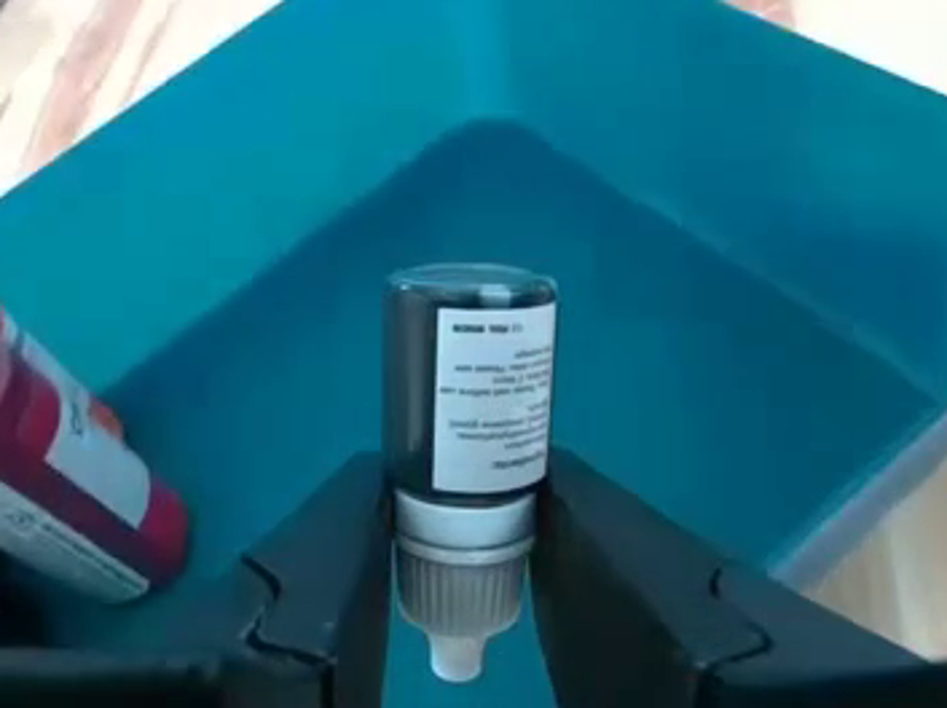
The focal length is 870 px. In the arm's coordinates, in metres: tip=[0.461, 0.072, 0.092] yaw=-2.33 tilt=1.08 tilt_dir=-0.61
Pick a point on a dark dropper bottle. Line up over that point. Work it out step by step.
Dark dropper bottle: at (468, 398)
Going straight down, the gripper lands at: (467, 492)
Offset right in the image ≈ 0.005 m
Offset up in the image ≈ -0.004 m
Image right, in the arm's axes = (cos(yaw), sin(yaw)) = (cos(-2.33), sin(-2.33)) = (-0.688, -0.725)
Image up, in the arm's axes = (-sin(yaw), cos(yaw)) = (0.725, -0.688)
Move = offset right · image right + offset up · image up = 0.005 · (-0.688, -0.725) + (-0.004) · (0.725, -0.688) = (-0.006, -0.001) m
Goal = tip + move = (0.461, 0.072) + (-0.006, -0.001) = (0.455, 0.071) m
Length of the move = √((-0.006)² + (-0.001)²) = 0.006 m
Already lined up (within 0.02 m)? 0.006 < 0.02, so yes
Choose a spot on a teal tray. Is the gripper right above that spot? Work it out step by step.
Teal tray: at (918, 253)
Going straight down, the gripper lands at: (467, 492)
Offset right in the image ≈ 0.087 m
Offset up in the image ≈ 0.070 m
Image right, in the arm's axes = (cos(yaw), sin(yaw)) = (cos(-2.33), sin(-2.33)) = (-0.688, -0.725)
Image up, in the arm's axes = (-sin(yaw), cos(yaw)) = (0.725, -0.688)
Move = offset right · image right + offset up · image up = 0.087 · (-0.688, -0.725) + 0.070 · (0.725, -0.688) = (-0.009, -0.111) m
Goal = tip + move = (0.461, 0.072) + (-0.009, -0.111) = (0.452, -0.039) m
Length of the move = √((-0.009)² + (-0.111)²) = 0.111 m
Lined up (within 0.02 m)? 0.111 ≥ 0.02, so no
